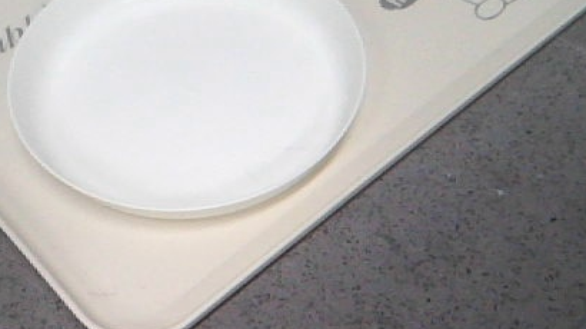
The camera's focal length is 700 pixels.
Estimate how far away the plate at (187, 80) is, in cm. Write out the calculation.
True size ≈ 18.2 cm
Opposite edges: (9, 82), (363, 82)
Size in pixels = 363 - 9 = 354 px
Distance = focal length × true size / size in pixels = 700 × 18.2 / 354 = 36.0 cm
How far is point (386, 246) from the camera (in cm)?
32.9
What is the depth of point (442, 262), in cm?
32.4
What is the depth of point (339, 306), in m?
0.31
